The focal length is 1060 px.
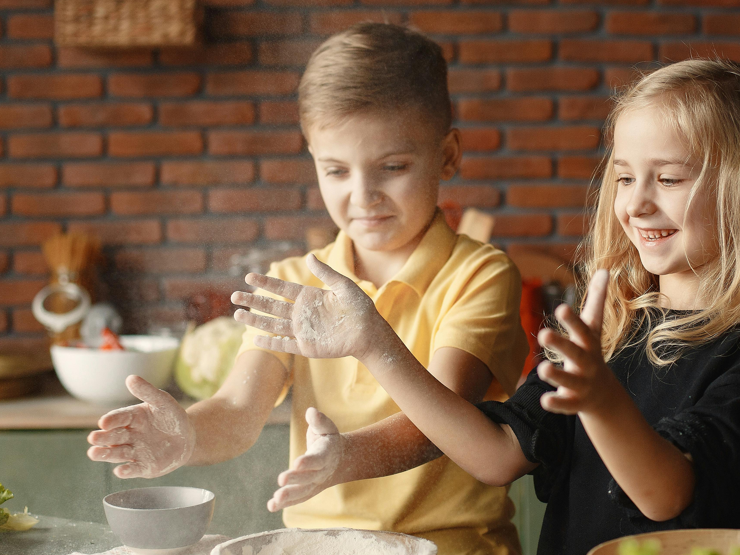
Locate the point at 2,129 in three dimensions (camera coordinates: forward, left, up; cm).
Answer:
(263, 87, 35)

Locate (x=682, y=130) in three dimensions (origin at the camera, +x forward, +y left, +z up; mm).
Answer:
(1123, -335, 159)

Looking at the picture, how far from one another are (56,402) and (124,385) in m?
0.17

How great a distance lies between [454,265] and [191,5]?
4.47 ft

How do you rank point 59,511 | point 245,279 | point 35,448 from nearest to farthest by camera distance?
point 245,279, point 59,511, point 35,448

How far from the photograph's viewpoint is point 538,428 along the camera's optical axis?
1172 mm

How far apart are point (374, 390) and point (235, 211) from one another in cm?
134

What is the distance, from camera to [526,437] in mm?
1165

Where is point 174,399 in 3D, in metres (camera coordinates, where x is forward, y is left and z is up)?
(1.33, 0.24, -0.15)

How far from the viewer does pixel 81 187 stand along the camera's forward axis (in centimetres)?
262

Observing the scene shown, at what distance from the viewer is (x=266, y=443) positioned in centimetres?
137

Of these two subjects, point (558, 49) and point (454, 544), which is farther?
point (558, 49)

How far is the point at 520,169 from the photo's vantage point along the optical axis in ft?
8.37

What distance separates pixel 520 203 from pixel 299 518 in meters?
1.41

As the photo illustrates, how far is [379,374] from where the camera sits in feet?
3.65

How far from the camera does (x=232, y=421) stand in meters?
1.31

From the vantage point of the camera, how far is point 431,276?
4.37ft

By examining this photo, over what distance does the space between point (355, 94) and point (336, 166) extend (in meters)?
0.09

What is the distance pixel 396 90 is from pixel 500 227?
134 centimetres

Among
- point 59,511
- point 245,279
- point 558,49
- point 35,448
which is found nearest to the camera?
point 245,279

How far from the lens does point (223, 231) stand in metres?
2.58

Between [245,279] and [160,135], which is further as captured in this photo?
[160,135]

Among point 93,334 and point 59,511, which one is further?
point 93,334
